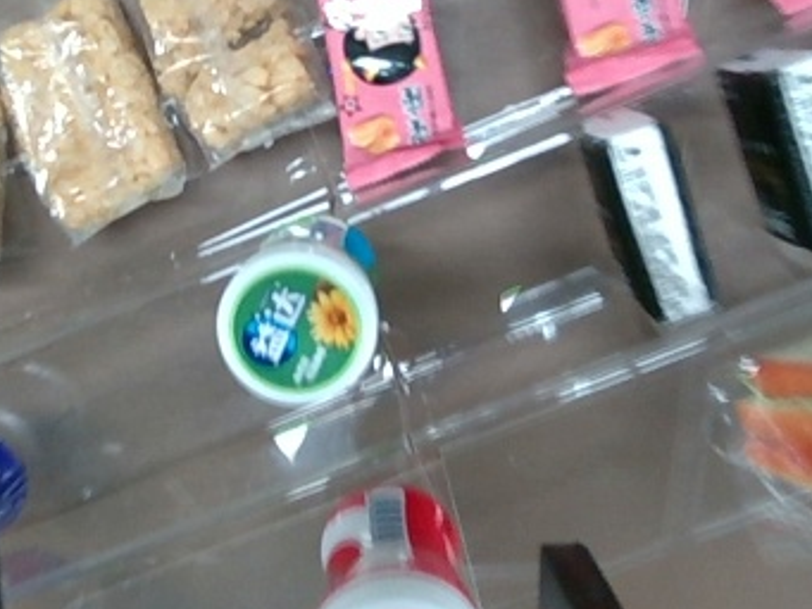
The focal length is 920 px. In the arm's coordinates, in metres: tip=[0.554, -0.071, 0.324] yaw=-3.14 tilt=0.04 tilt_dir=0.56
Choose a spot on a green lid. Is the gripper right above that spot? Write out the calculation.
Green lid: at (298, 327)
Spot straight below the gripper: (327, 325)
Offset right in the picture ≈ -0.009 m
Offset up in the picture ≈ 0.000 m
Picture right, in the arm's axes = (cos(yaw), sin(yaw)) = (cos(-3.14), sin(-3.14)) = (-1.000, -0.002)
Picture up, in the arm's axes = (-sin(yaw), cos(yaw)) = (0.002, -1.000)
Move = offset right × picture right + offset up × picture up = -0.009 × (-1.000, -0.002) + 0.000 × (0.002, -1.000) = (0.009, 0.000) m
Target = tip + move = (0.554, -0.071) + (0.009, 0.000) = (0.563, -0.071) m
Length of the move = √(0.009² + 0.000²) = 0.009 m
Lined up (within 0.02 m)? 0.009 < 0.02, so yes
